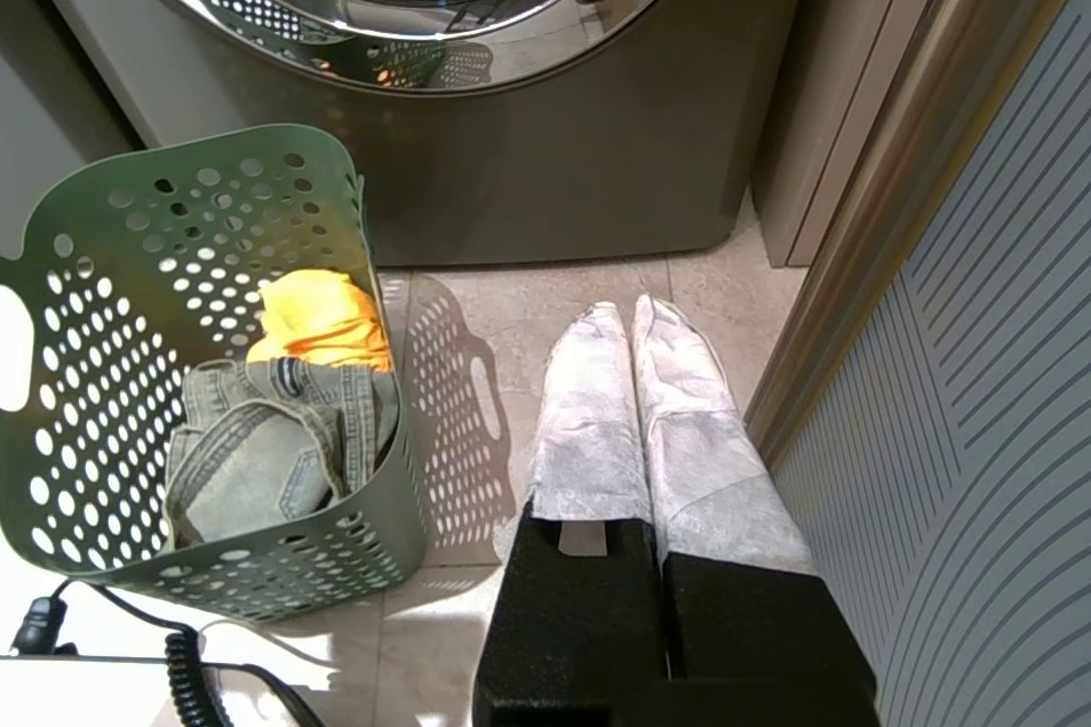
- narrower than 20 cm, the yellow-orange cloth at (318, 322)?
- Yes.
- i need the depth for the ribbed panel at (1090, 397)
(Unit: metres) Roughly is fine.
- Depth: 0.27 m.
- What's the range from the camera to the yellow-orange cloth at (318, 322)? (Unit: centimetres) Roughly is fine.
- Maybe 76 cm.
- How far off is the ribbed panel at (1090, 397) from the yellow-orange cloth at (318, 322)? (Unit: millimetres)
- Approximately 669 mm.
